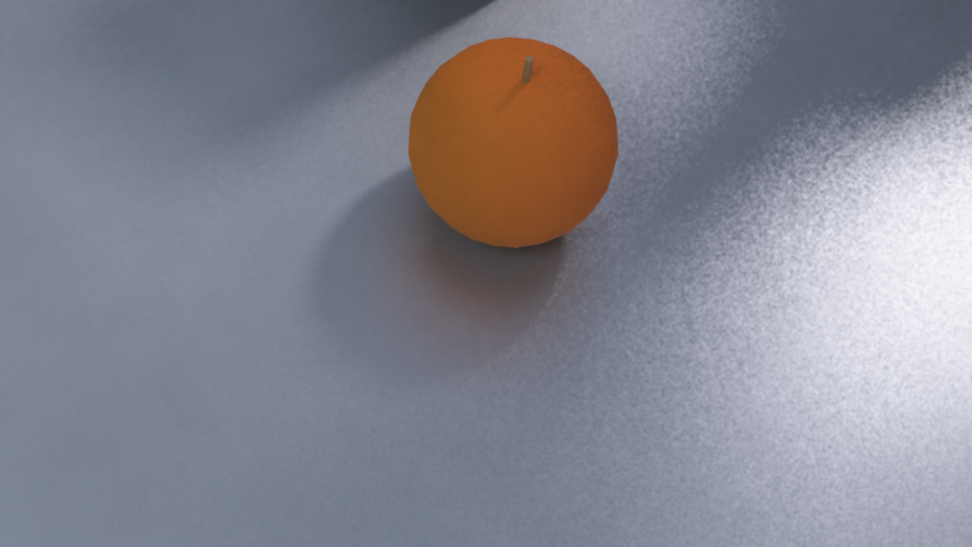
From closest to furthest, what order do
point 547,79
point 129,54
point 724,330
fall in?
1. point 547,79
2. point 724,330
3. point 129,54

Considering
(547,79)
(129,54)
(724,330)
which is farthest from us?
(129,54)

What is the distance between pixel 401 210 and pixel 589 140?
0.257ft

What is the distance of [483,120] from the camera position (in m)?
0.457

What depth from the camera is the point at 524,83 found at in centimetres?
46.1

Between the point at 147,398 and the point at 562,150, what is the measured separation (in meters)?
0.150

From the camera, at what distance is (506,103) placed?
457mm

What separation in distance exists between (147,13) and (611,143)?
0.186 m

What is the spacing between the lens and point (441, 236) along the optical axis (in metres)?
0.504

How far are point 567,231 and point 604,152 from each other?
0.100 feet

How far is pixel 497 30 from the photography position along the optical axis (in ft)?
1.828

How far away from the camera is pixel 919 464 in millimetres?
476

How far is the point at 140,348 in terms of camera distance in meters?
0.469

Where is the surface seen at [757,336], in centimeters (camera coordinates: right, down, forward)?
(9.1, 2.1, 49.6)

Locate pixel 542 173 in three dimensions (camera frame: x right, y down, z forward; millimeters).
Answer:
(17, -31, 458)

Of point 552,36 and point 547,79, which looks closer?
point 547,79

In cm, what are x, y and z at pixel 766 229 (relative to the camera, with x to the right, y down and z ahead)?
(9.9, -1.6, 52.0)

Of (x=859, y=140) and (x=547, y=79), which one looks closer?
(x=547, y=79)

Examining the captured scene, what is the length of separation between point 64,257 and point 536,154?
159 millimetres

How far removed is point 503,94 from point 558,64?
23 mm

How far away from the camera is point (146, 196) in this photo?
50.0 cm

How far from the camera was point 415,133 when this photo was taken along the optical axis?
0.475 meters

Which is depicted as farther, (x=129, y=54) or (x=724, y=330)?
(x=129, y=54)
